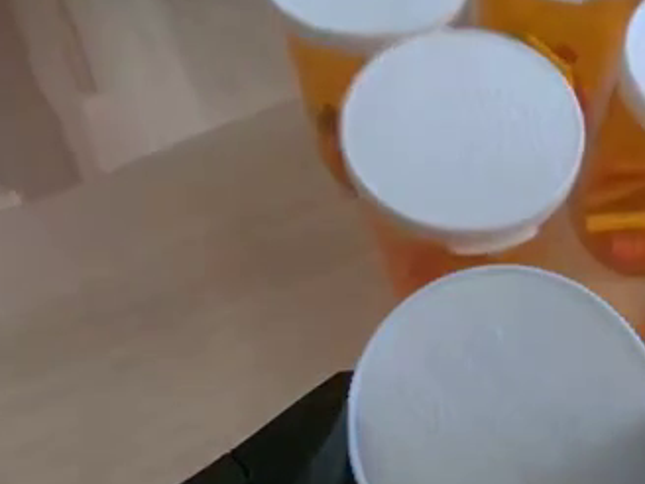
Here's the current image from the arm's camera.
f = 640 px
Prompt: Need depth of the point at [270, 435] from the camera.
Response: 7.9 centimetres

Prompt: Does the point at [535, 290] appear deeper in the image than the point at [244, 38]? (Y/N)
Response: N

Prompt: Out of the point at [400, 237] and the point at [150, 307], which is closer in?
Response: The point at [400, 237]

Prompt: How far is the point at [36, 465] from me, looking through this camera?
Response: 16.9 centimetres

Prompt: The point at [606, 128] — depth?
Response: 14.1 centimetres

